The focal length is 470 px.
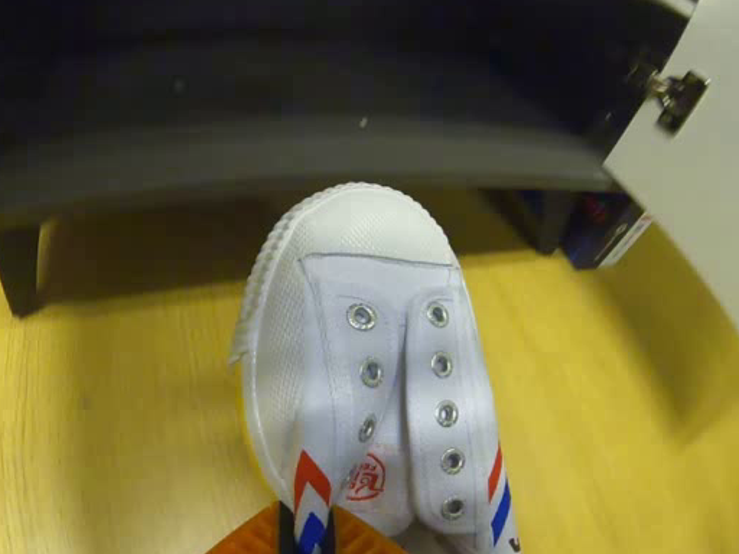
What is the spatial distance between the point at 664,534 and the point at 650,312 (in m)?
0.205

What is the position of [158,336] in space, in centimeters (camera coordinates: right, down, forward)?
(-12.2, 3.8, 24.4)

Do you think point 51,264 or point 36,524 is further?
point 51,264

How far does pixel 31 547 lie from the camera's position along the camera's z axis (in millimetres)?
142

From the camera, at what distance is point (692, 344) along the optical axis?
0.328 metres

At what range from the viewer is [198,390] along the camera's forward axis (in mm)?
228

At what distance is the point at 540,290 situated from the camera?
1.039 ft

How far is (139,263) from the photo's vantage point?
0.899 feet

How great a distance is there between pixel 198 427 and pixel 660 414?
0.969ft

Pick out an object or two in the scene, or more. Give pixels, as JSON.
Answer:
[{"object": "open shoe cabinet", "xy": [276, 160]}, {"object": "white lace-less shoe", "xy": [377, 361]}]

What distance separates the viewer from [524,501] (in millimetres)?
197

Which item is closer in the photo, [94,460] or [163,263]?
[94,460]

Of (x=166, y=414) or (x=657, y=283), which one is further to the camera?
(x=657, y=283)

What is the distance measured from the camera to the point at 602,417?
0.244 meters

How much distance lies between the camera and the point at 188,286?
270 millimetres

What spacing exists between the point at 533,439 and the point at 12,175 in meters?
0.300

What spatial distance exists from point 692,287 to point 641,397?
0.214 meters

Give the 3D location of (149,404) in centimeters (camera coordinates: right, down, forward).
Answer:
(-11.6, 7.6, 21.6)
